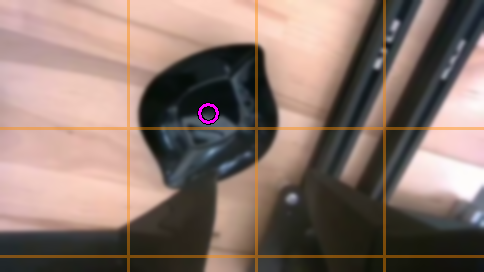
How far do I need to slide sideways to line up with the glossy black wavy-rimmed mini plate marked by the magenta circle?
Left: 1.2 inches.
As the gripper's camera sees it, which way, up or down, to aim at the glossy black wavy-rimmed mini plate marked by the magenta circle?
Up.
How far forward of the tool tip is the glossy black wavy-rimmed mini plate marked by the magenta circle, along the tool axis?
About 2.3 inches.
